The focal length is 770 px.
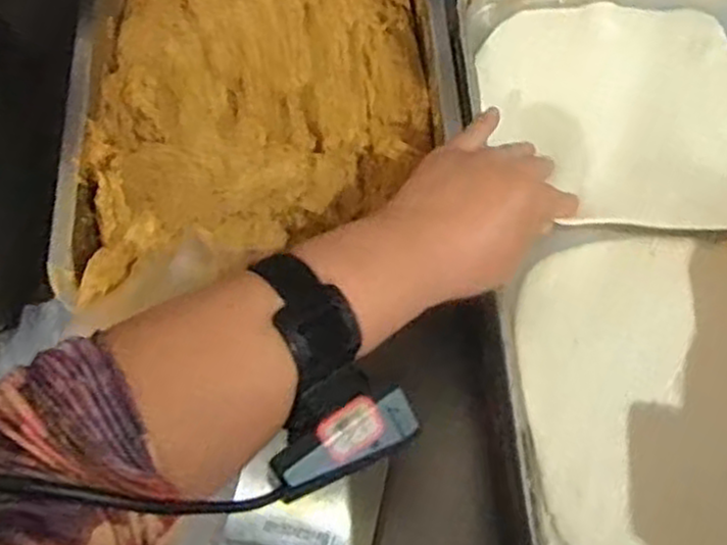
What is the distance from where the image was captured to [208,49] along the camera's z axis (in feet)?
1.961

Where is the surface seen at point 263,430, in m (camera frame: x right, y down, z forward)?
(-0.042, 0.067, 0.359)

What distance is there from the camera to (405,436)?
14.84 inches

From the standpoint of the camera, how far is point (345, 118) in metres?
0.593

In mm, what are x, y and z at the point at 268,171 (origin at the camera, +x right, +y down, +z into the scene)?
(-68, -75, 557)

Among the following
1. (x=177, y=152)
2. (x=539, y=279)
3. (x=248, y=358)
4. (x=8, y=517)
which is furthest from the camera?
(x=177, y=152)

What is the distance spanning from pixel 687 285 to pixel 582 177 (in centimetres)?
9.2

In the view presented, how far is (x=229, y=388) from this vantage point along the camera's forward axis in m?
0.341

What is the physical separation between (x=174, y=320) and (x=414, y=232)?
0.124 metres

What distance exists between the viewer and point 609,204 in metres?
0.474

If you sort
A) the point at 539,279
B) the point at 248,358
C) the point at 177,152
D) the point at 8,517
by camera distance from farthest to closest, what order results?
the point at 177,152, the point at 539,279, the point at 248,358, the point at 8,517

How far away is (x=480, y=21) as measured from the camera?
539 millimetres

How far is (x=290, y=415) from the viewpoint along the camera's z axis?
368mm

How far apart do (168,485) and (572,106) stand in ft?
1.132

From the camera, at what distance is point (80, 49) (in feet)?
1.775

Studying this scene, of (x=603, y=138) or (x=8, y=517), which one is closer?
(x=8, y=517)

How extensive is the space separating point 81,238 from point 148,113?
0.112m

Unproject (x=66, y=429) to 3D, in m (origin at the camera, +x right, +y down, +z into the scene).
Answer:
(-0.108, 0.055, 0.305)

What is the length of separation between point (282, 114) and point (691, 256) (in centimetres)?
31.7

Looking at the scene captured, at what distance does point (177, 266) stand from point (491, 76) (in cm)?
24.2

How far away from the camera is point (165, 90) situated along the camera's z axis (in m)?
0.574

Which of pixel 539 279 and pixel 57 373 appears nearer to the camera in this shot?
pixel 57 373

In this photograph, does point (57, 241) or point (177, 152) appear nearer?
point (57, 241)
